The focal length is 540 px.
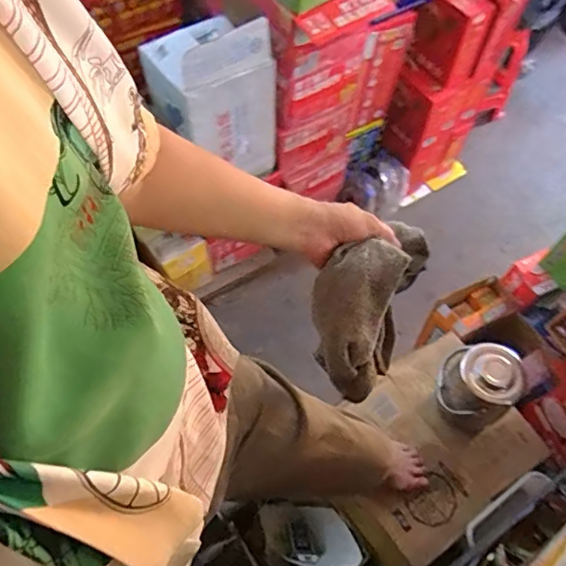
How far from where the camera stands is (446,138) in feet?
6.797

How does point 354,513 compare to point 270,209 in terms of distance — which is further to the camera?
point 354,513

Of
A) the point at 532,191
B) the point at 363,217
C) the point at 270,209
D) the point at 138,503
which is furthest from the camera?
the point at 532,191

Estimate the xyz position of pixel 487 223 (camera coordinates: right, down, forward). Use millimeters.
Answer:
(908, -266, 2403)

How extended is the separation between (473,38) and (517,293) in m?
0.800

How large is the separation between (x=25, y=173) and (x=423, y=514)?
109.6cm

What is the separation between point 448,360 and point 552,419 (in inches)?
13.05

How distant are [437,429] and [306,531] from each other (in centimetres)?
52.6

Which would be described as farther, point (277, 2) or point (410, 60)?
point (410, 60)

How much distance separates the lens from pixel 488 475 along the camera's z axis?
48.67 inches

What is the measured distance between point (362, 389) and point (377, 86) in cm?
146.8

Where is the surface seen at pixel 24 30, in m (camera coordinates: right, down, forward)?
(-0.107, -0.105, 0.224)

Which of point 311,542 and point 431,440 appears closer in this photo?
point 431,440

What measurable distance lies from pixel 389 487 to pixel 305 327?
102.5 cm

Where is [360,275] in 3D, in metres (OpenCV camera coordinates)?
(0.077, -0.007, 0.537)

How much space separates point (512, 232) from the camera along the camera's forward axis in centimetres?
235.4

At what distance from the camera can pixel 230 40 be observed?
1325 millimetres

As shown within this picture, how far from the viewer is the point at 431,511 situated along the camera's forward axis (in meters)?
1.099

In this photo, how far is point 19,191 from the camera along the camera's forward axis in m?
0.202

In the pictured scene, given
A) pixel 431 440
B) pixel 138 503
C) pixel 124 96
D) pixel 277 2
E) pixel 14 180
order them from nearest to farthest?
pixel 14 180 < pixel 138 503 < pixel 124 96 < pixel 431 440 < pixel 277 2

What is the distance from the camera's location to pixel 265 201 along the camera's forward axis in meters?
0.510

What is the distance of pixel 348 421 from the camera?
706 millimetres

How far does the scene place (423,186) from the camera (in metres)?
2.326
